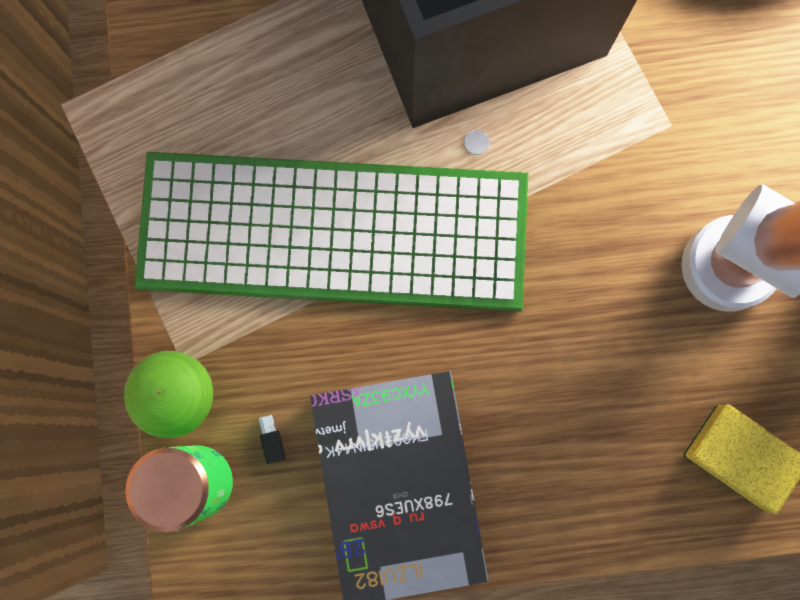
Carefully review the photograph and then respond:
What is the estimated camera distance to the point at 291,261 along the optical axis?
36.48 inches

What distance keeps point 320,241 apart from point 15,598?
0.614m

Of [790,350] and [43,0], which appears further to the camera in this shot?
[43,0]

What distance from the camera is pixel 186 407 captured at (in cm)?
86.3

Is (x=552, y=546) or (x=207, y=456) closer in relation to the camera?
(x=207, y=456)

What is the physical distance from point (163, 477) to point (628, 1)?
0.543m

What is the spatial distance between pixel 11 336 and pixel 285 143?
52.7cm

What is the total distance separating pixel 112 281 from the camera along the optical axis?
161.2 centimetres

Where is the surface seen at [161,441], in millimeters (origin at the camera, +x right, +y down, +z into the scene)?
(-218, 129, 923)

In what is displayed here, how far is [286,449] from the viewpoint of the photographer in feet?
3.024

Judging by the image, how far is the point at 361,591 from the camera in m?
0.872

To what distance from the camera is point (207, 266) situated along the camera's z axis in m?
0.926

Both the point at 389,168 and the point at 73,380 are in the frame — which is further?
the point at 73,380

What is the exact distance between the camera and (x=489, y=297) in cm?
92.2

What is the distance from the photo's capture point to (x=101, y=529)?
5.069 ft

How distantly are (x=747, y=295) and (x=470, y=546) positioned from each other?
333 mm

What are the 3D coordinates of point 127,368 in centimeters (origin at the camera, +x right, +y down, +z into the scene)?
(-43.1, 10.8, 159.4)
